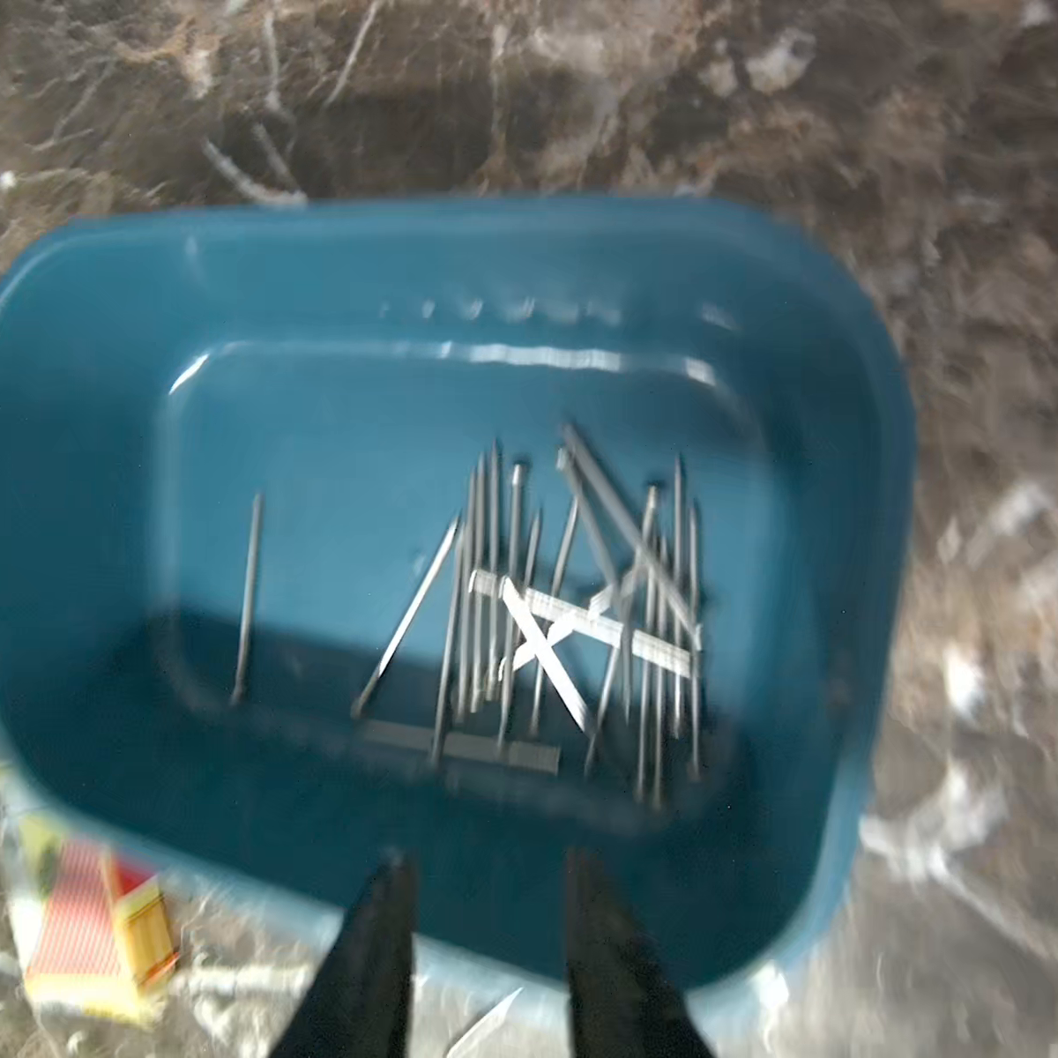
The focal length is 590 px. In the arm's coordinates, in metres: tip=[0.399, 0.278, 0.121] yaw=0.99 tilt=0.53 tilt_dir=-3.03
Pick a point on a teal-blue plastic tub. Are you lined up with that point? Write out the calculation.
Teal-blue plastic tub: pixel (212, 358)
Spot straight below the gripper: (596, 696)
Gap right in the image ≈ -0.144 m
Gap up in the image ≈ 0.106 m
Image right, in the arm's axes = (cos(yaw), sin(yaw)) = (cos(0.99), sin(0.99)) = (0.549, 0.836)
Image up, in the arm's axes = (-sin(yaw), cos(yaw)) = (-0.836, 0.549)
Move = gap right × image right + gap up × image up = -0.144 × (0.549, 0.836) + 0.106 × (-0.836, 0.549) = (-0.168, -0.062) m
Target = tip + move = (0.399, 0.278) + (-0.168, -0.062) = (0.231, 0.216) m
Distance to move = √((-0.168)² + (-0.062)²) = 0.179 m
Lined up (within 0.02 m)? 0.179 ≥ 0.02, so no
